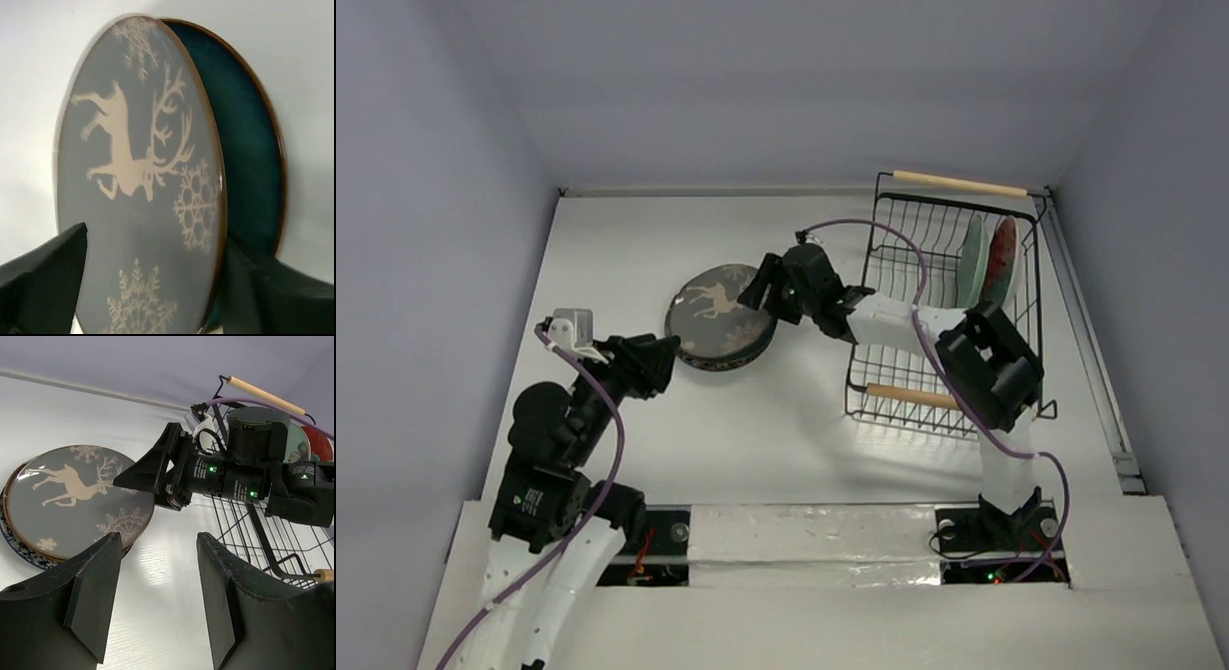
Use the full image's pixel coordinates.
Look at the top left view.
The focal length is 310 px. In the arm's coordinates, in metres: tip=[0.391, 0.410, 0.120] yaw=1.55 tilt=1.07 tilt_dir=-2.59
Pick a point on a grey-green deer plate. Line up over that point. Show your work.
Grey-green deer plate: pixel (133, 195)
Going straight down, the gripper lands at: (193, 221)
Error right in the picture: about -0.065 m
Error up in the picture: about 0.012 m
Picture right, in the arm's axes = (cos(yaw), sin(yaw)) = (cos(1.55), sin(1.55)) = (0.021, 1.000)
Picture up, in the arm's axes = (-sin(yaw), cos(yaw)) = (-1.000, 0.021)
Move = error right * picture right + error up * picture up = -0.065 * (0.021, 1.000) + 0.012 * (-1.000, 0.021) = (-0.013, -0.065) m
Target = tip + move = (0.391, 0.410) + (-0.013, -0.065) = (0.378, 0.345) m
Distance to move = sqrt((-0.013)^2 + (-0.065)^2) = 0.066 m
Lined up to begin with (within 0.02 m)? 0.066 >= 0.02, so no
